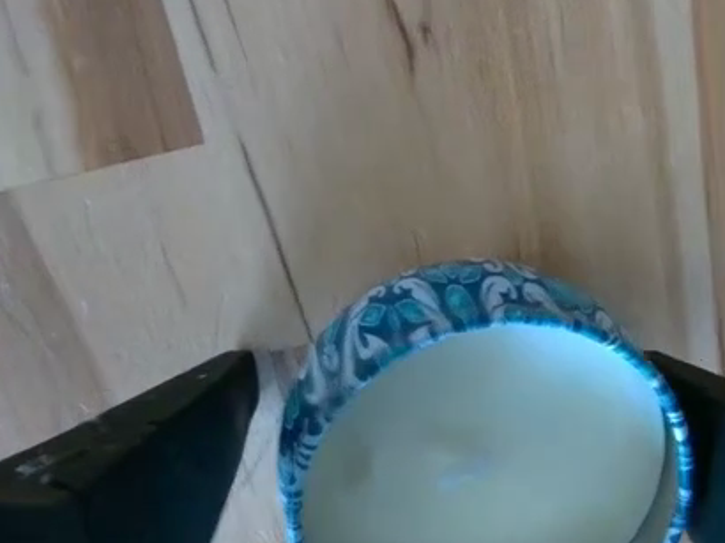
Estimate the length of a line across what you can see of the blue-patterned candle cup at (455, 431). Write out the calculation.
Physical size ≈ 5.7 cm
Opposite edges: (282, 431), (685, 431)
Apparent size = 685 − 282 = 403 px
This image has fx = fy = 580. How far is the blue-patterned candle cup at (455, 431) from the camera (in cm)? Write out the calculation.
Depth = focal length × physical size ÷ apparent size = 580 × 5.7 ÷ 403 = 8.2 cm
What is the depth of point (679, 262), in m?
0.110
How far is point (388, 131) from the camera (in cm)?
9.9
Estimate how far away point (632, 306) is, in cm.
11.1
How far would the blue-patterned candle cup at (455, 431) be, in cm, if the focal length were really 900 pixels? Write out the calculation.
Depth = focal length × physical size ÷ apparent size = 900 × 5.7 ÷ 403 = 12.7 cm
